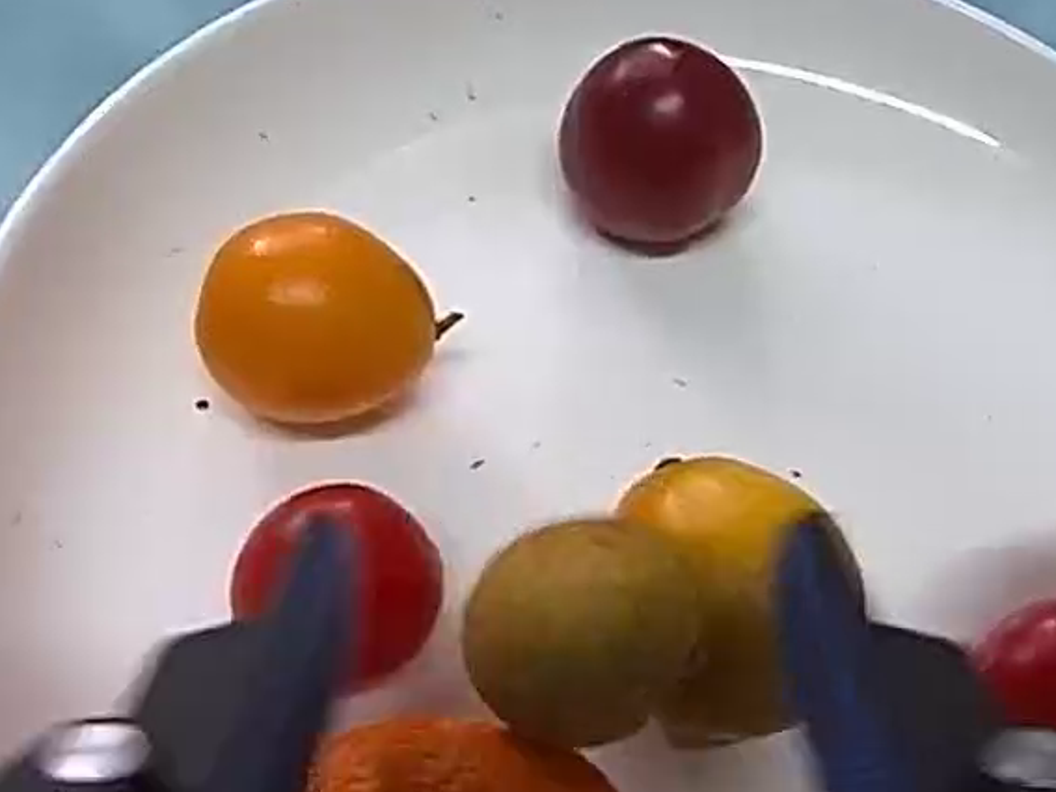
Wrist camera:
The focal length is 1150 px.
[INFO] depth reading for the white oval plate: 23.1 cm
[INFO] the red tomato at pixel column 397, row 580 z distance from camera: 15.5 cm
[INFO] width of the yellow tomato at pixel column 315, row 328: 3.7 cm
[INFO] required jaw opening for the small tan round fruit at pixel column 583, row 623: 2.7 cm
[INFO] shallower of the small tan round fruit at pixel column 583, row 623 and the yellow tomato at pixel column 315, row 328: the small tan round fruit
